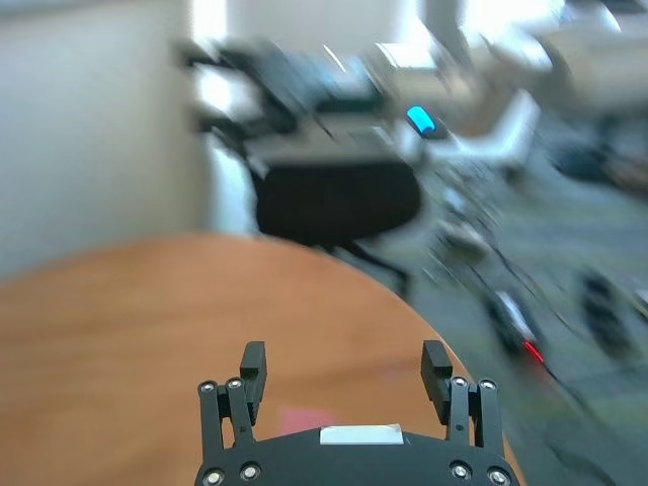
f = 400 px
range the dark office chair at (334, 203) to point (586, 144) (m) = 2.1
estimated depth of point (307, 302) (m) = 0.4
measured depth of the dark office chair at (334, 203) (m) = 1.2
